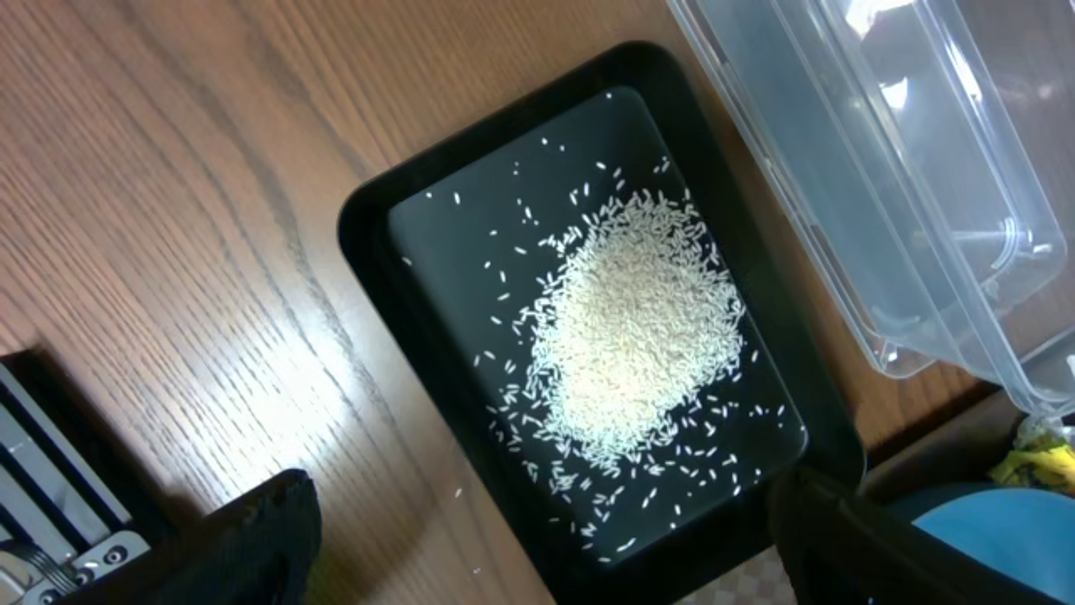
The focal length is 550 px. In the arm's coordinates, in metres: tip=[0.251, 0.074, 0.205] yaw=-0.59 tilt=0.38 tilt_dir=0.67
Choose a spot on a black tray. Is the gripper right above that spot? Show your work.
Black tray: at (617, 111)
Where the gripper would land: (493, 326)
Error right in the picture ≈ 0.067 m
Error up in the picture ≈ 0.118 m
Picture right, in the arm's axes = (cos(yaw), sin(yaw)) = (cos(-0.59), sin(-0.59)) = (0.831, -0.556)
Picture up, in the arm's axes = (-sin(yaw), cos(yaw)) = (0.556, 0.831)
Move = error right * picture right + error up * picture up = 0.067 * (0.831, -0.556) + 0.118 * (0.556, 0.831) = (0.121, 0.061) m
Goal = tip + move = (0.251, 0.074) + (0.121, 0.061) = (0.372, 0.135) m
Length of the move = sqrt(0.121^2 + 0.061^2) = 0.136 m
Lined up (within 0.02 m)? 0.136 >= 0.02, so no
